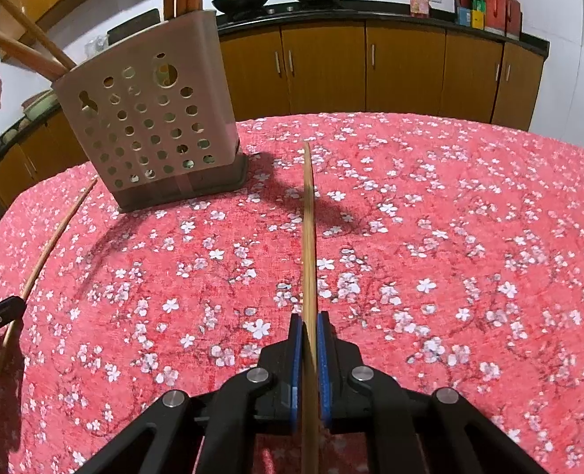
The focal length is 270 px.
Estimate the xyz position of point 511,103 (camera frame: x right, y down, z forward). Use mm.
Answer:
(1285, -834, 1088)

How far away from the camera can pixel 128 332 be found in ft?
0.450

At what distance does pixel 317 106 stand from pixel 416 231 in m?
1.261

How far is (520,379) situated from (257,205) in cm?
20.4

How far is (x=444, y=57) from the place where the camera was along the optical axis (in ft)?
3.240

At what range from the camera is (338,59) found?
41.83 inches

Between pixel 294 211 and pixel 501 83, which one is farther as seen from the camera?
pixel 501 83

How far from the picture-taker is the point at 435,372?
10.3 cm

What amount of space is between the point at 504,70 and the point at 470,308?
167.4 centimetres

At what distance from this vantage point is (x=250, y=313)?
14.0 cm

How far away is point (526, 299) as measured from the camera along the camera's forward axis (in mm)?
116

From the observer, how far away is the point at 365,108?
4.094 ft

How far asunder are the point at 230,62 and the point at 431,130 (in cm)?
114.3

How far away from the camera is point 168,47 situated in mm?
128

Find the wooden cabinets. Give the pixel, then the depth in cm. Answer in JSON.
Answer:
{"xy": [399, 71], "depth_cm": 108.4}

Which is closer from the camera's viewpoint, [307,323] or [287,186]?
[307,323]

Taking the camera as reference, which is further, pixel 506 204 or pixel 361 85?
pixel 361 85

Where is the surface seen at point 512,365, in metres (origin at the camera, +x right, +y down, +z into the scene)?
(0.112, 0.064, 0.093)
